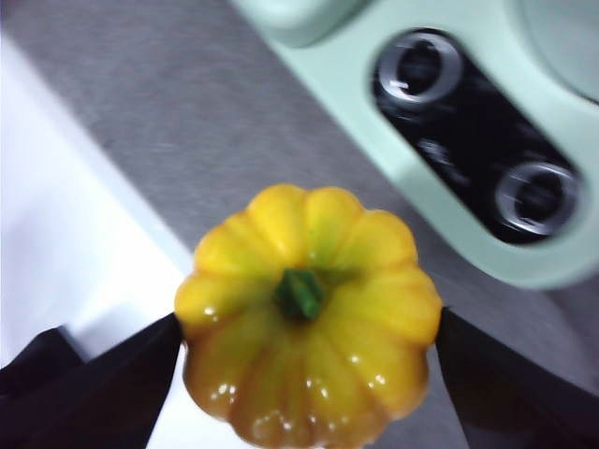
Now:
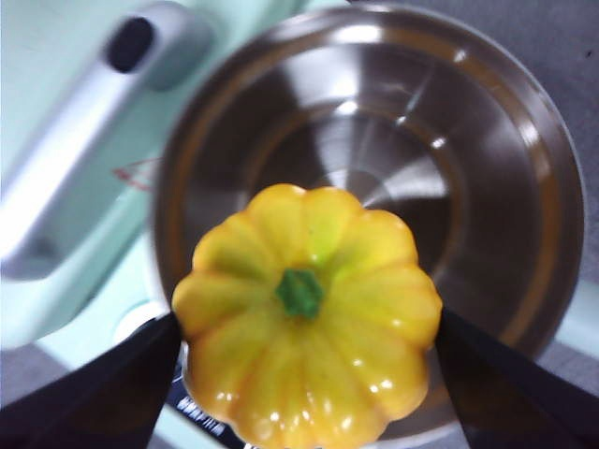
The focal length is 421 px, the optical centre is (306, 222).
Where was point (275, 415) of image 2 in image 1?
moved
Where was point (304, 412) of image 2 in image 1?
moved
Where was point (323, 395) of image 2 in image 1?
moved
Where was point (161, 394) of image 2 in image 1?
on the gripper
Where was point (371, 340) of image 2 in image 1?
moved
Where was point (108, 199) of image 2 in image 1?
out of view
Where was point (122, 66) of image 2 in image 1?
out of view
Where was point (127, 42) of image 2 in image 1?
out of view
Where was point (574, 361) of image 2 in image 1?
out of view
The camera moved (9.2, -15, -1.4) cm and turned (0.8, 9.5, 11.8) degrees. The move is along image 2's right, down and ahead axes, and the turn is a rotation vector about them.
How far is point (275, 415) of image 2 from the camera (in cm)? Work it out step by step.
In image 1: it moved, so can't triangulate
Depth ≈ 9.6 cm
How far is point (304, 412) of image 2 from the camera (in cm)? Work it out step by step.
In image 1: it moved, so can't triangulate
Depth ≈ 9.6 cm
